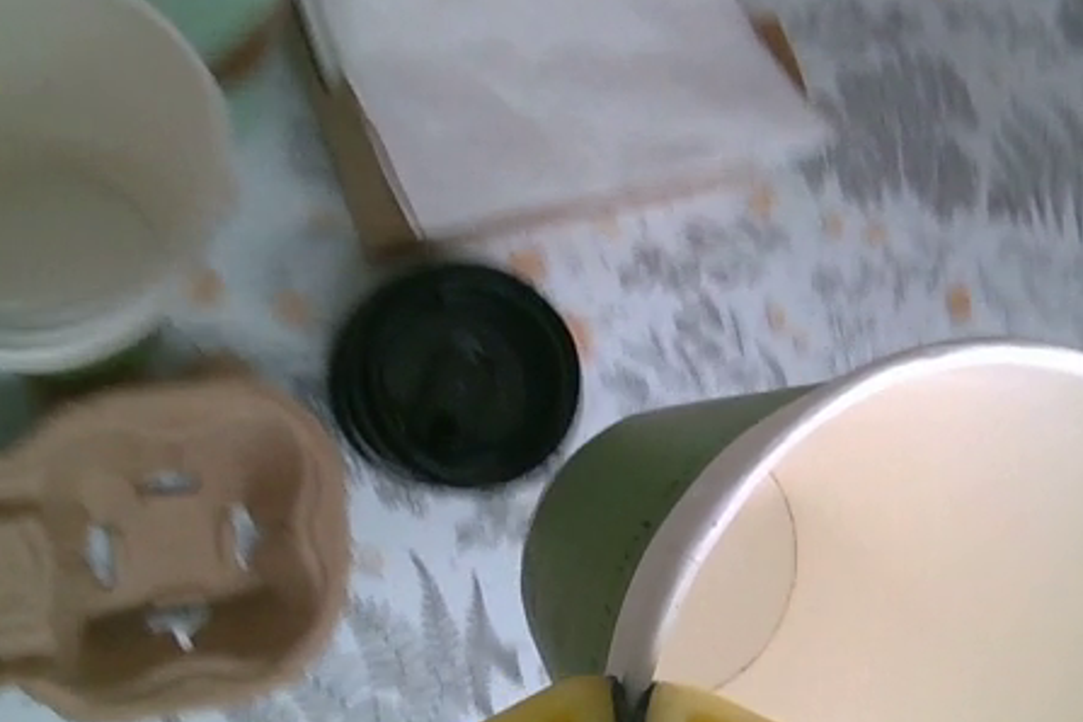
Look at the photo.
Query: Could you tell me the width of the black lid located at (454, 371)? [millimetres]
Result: 97 millimetres
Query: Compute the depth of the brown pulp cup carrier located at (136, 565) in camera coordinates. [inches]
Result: 13.3 inches
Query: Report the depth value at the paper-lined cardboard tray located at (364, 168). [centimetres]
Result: 37.0 centimetres
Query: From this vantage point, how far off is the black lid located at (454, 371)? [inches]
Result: 14.7 inches
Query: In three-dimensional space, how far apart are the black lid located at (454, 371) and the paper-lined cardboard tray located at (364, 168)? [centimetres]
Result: 8.7 centimetres
